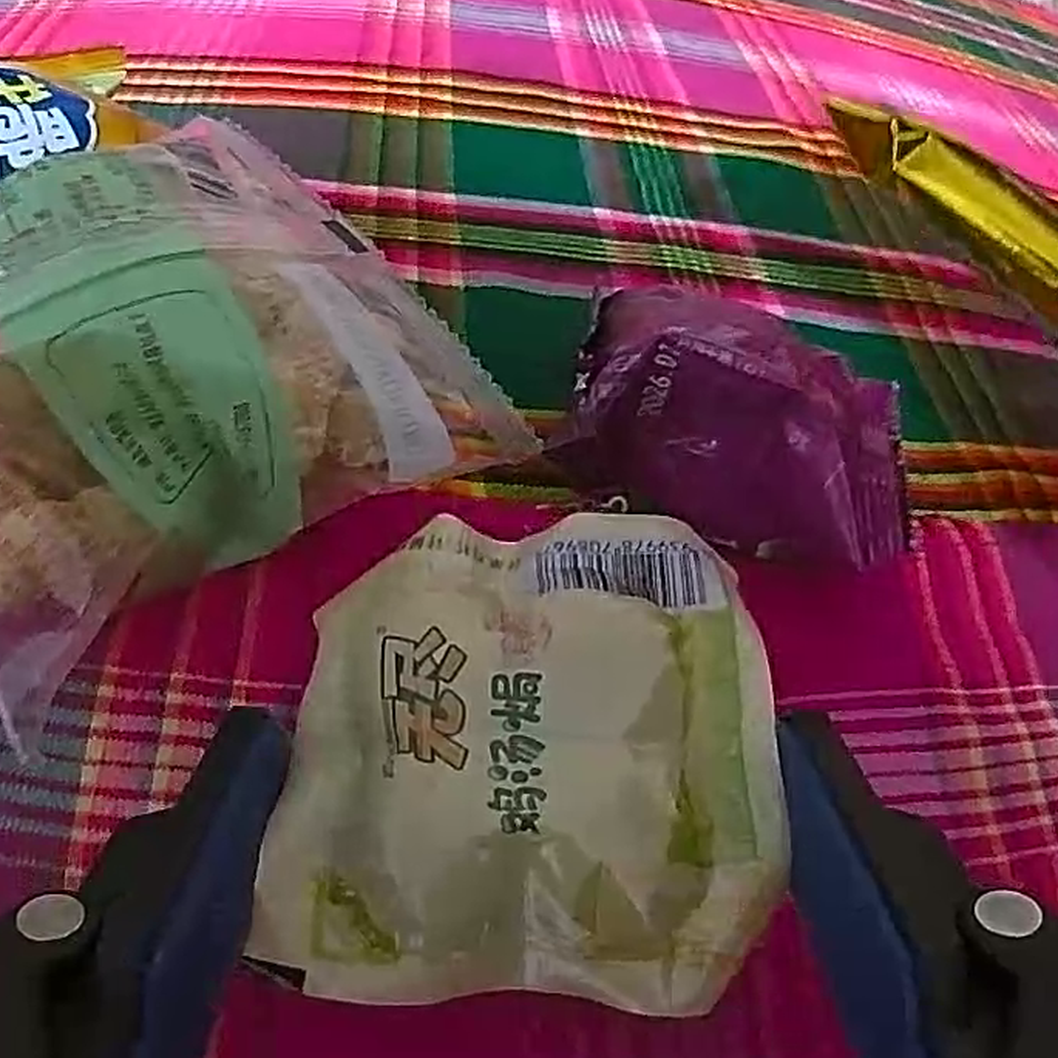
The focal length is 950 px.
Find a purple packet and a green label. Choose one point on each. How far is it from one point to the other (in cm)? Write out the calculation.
Purple packet: at (742, 423), depth: about 15.0 cm
Green label: at (155, 408), depth: about 11.5 cm
Gap across the image: about 8.2 cm
Depth gap = 15.0 - 11.5 = 3.5 cm
Distance = sqrt(gap across the image^2 + depth gap^2) = sqrt(8.2^2 + 3.5^2) = 8.9 cm
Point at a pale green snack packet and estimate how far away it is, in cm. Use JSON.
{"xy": [525, 779], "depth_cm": 11.0}
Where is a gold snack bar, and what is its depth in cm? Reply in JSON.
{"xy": [973, 215], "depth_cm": 17.8}
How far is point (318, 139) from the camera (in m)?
0.238
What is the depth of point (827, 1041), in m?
0.114
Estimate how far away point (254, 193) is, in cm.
14.5
